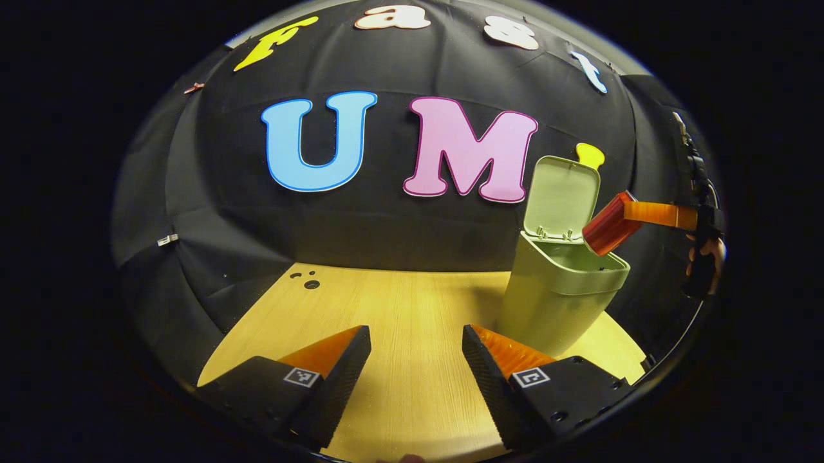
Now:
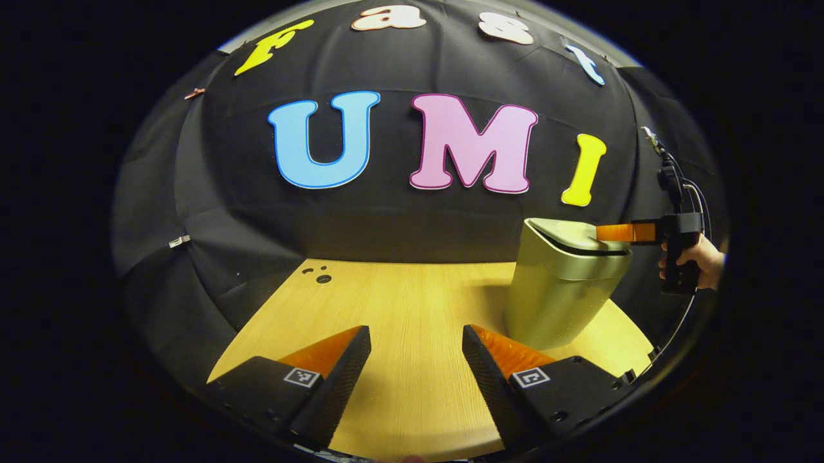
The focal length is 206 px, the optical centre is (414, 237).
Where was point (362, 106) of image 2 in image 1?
[358, 107]
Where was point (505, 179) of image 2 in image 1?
[502, 188]
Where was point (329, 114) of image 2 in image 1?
[323, 115]
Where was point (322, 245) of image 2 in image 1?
[311, 249]
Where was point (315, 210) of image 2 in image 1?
[305, 214]
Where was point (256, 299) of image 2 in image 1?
[243, 303]
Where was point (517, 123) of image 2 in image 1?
[516, 131]
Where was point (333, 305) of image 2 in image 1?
[322, 310]
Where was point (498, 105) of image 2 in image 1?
[498, 111]
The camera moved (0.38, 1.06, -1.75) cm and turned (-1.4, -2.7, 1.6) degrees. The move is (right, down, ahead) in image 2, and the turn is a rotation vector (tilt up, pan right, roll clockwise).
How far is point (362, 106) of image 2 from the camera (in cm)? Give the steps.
Same point in image 1: (358, 107)
Lens distortion: too large to triangulate
Estimated depth ≈ 39.5 cm
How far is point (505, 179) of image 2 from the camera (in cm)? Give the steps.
Same point in image 1: (502, 188)
Lens distortion: too large to triangulate
Estimated depth ≈ 50.3 cm
